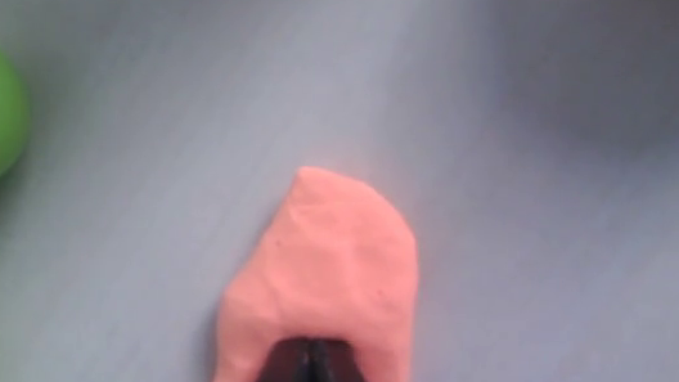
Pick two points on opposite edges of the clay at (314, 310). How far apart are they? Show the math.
True span ≈ 3.6 cm
Endpoints: (221, 305), (411, 317)
Span in pixels = √((411 - 221)² + (317 - 305)²) = 190 px
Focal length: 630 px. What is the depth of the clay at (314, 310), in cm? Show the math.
Distance from the camera = focal length · true span / span in pixels = 630 · 3.6 / 190 = 11.9 cm
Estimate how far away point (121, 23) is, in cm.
12.4
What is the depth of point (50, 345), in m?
0.133
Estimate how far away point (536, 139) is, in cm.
11.9
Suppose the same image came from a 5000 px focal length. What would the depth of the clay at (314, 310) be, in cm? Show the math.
Distance from the camera = focal length · true span / span in pixels = 5000 · 3.6 / 190 = 94.7 cm
